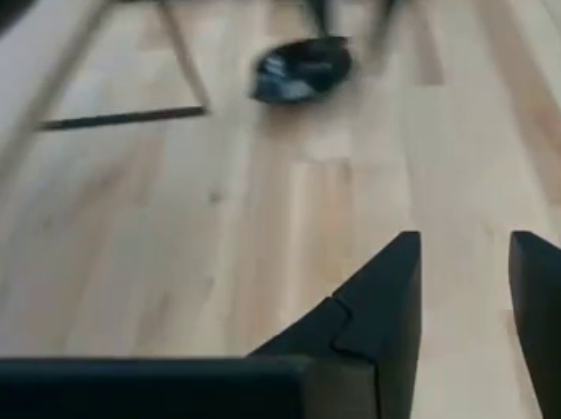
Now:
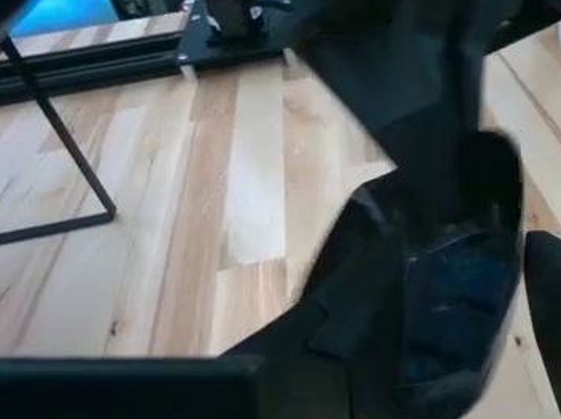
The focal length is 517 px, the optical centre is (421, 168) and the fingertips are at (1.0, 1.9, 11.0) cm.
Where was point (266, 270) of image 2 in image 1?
[335, 168]
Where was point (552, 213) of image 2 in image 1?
out of view
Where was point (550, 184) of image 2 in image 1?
out of view
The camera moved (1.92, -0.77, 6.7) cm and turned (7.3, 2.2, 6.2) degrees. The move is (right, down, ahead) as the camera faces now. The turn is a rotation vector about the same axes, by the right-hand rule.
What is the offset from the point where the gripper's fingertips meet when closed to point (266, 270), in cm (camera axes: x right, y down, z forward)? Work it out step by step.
Same point in image 1: (335, 168)
Lens distortion: small
With the camera's turn undone = (335, 168) rotated by (-7.3, -2.2, -6.2) degrees = (318, 245)
Disparity in x = 318 - 266 = 52 px
Pixels from centre = 318 - 421 = -103 px
Depth = (focal length * move right - pixels from centre * move ahead) / disparity = (517 * 1.92 - (-103) * 6.7) / 52 = (992.64 - (-690.1)) / 52 = 1682.74 / 52 = 32.4 cm
Right of the camera = (x - centre x) * depth / focal length = (266 - 421) * 32.4 / 517 = -9.7 cm
Down from the camera = (y - centre y) * depth / focal length = (270 - 168) * 32.4 / 517 = 6.4 cm
Offset = (right, down, depth) - fingertips = (-9.7, 6.4, 32.4) - (1.0, 1.9, 11.0) = (-10.7, 4.5, 21.4) cm
Would the fingertips close on that exact spot? no
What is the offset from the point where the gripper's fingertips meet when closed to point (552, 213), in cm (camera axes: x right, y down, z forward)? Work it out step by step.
Same point in image 1: out of view, so can't triangulate
Depth by eye ~ 34.4 cm
Right of the camera = (x - centre x) * depth / focal length = (552 - 421) * 34.4 / 517 = 8.7 cm
Down from the camera = (y - centre y) * depth / focal length = (213 - 168) * 34.4 / 517 = 3.0 cm
Offset = (right, down, depth) - fingertips = (8.7, 3.0, 34.4) - (1.0, 1.9, 11.0) = (7.7, 1.1, 23.4) cm
Would the fingertips close on that exact spot? no
